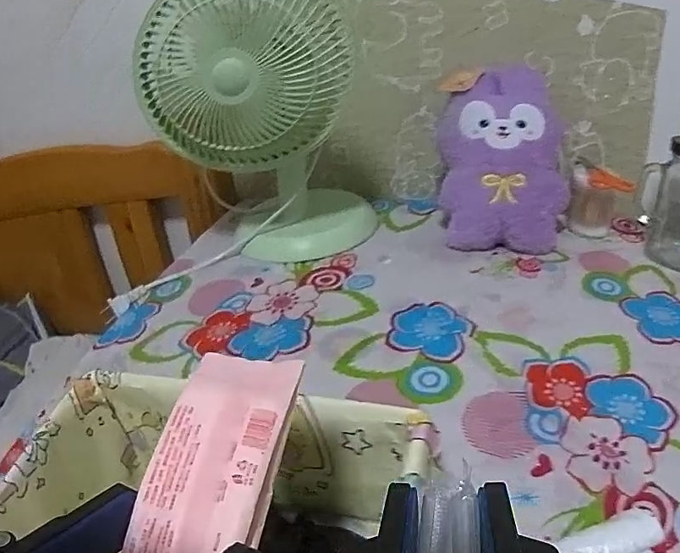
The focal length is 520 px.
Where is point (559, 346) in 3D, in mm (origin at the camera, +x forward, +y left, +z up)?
(400, -180, -55)

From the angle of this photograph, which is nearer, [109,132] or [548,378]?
[548,378]

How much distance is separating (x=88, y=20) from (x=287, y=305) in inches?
23.80

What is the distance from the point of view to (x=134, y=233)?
82.8 centimetres

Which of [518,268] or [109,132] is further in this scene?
[109,132]

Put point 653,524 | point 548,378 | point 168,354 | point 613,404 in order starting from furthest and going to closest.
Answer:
point 168,354
point 548,378
point 613,404
point 653,524

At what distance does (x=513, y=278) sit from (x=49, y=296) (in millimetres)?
903

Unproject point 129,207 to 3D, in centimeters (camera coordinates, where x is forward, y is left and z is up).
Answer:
(80.5, 34.6, 12.1)

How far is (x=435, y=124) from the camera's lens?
0.65 metres

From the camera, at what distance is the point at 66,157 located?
78.2cm

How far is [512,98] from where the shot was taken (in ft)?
1.81

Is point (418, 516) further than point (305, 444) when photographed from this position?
No

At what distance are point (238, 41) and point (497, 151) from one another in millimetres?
288

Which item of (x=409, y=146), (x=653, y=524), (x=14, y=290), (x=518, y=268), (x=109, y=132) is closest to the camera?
(x=653, y=524)

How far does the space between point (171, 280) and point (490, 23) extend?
480 mm

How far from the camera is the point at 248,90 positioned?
0.45 meters

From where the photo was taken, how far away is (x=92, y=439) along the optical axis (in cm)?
26.8

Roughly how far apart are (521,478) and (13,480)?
0.972ft

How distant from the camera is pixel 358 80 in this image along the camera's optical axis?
0.65 m

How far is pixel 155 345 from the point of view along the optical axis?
0.47 m

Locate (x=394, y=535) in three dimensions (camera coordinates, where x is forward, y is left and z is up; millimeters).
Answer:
(92, -9, -50)

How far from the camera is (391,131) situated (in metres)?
0.68

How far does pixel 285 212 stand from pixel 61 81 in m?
0.52
